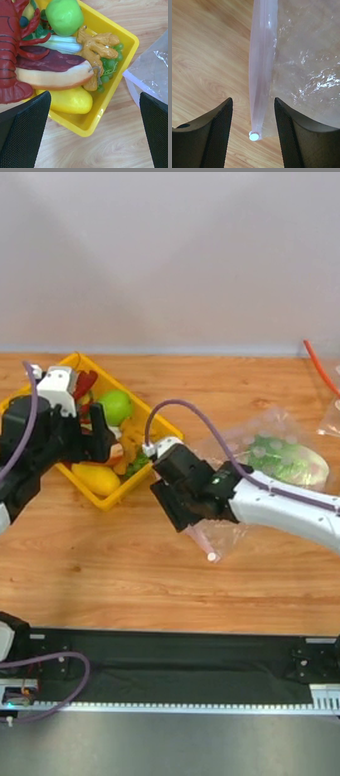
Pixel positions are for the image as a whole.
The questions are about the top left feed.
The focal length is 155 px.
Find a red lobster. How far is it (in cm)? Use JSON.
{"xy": [3, 38], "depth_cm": 23.9}
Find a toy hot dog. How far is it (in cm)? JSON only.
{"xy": [46, 71], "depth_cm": 27.5}
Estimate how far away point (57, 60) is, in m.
0.286
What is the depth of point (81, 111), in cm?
30.9
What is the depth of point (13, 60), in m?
0.246
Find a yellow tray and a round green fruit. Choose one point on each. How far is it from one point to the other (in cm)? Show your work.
Yellow tray: pixel (105, 105), depth ≈ 30.5 cm
Round green fruit: pixel (64, 14), depth ≈ 29.5 cm
Gap in the image plane ≈ 19.3 cm
Depth gap = 30.5 − 29.5 = 1.0 cm
Distance = √(gap in the image plane² + depth gap²) = √(19.3² + 1.0²) = 19.3 cm
